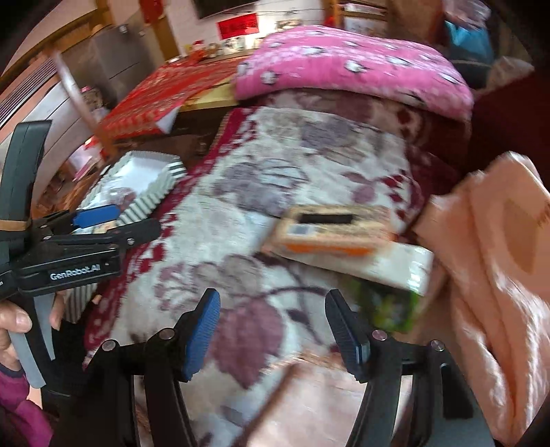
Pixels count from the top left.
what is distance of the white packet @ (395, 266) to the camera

Around 0.155 m.

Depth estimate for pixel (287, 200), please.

Around 0.258 m.

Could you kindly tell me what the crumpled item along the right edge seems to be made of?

Soft fabric

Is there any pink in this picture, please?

Yes, there is.

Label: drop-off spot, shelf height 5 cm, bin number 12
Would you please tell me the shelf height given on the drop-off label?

The shelf height on the label is 5 cm.

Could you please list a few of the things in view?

Packets, patterned bedding, a peach cloth, a striped container

